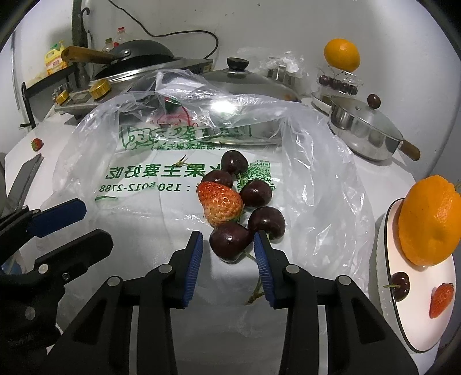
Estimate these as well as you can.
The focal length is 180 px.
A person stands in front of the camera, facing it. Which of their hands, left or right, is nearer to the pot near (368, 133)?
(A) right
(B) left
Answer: B
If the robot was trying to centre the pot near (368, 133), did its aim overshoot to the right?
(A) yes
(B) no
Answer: B
